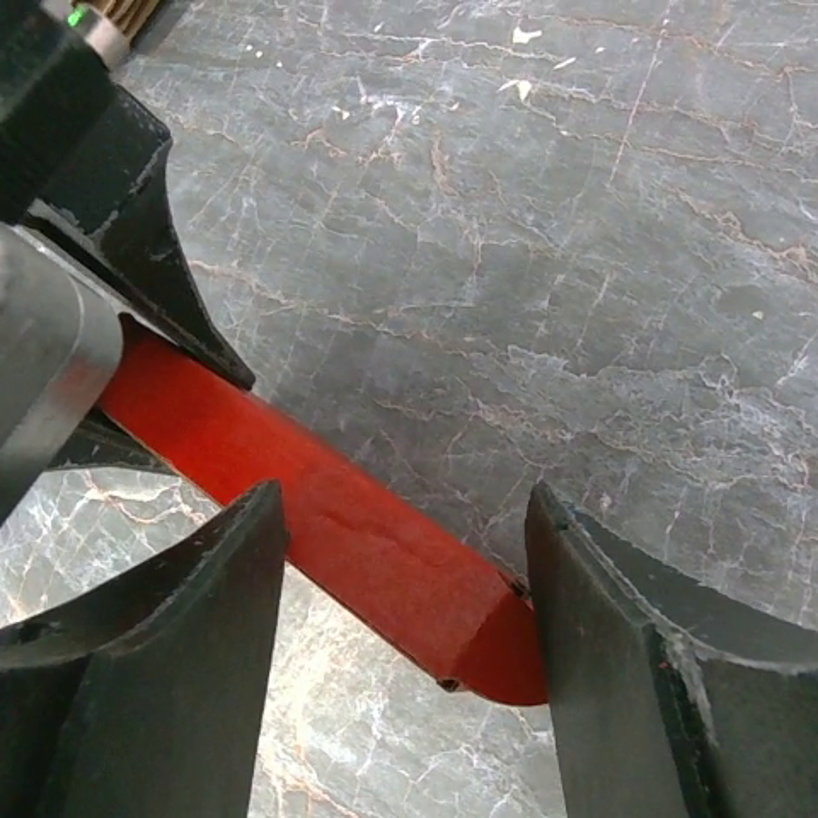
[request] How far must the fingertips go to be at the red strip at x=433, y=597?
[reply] Distance is 0.8 inches.
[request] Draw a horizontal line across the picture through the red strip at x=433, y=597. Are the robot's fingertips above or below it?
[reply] In the picture, the robot's fingertips are above the red strip at x=433, y=597.
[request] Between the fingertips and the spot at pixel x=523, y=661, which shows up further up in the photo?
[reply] The fingertips are further up in the photo.
